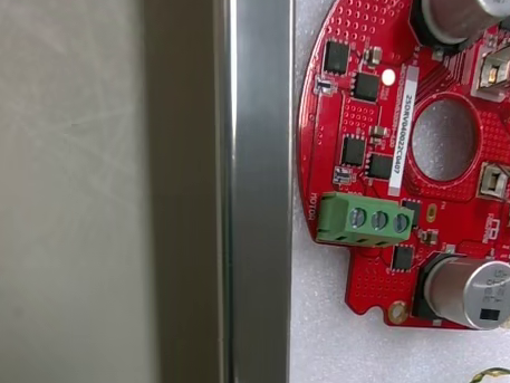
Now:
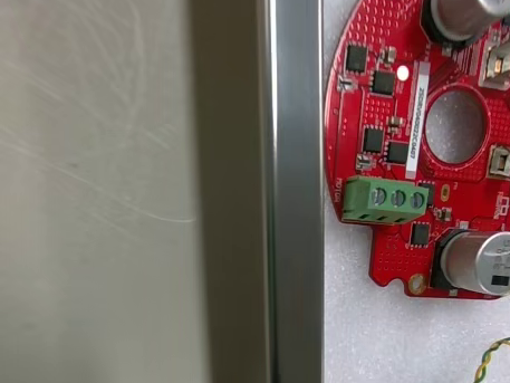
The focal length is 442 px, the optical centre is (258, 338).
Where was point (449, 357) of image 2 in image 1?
out of view
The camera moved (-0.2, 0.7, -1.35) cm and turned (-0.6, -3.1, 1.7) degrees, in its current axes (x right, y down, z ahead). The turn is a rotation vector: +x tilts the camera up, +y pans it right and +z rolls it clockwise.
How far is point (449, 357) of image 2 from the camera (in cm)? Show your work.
Same point in image 1: out of view, so can't triangulate
Depth ≈ 15.8 cm
